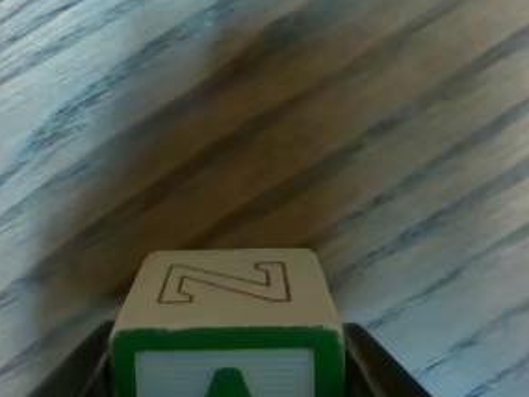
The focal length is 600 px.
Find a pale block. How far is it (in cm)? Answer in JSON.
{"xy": [227, 344], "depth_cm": 7.6}
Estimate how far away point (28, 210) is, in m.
0.11
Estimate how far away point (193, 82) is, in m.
0.10
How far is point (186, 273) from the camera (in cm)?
9.5
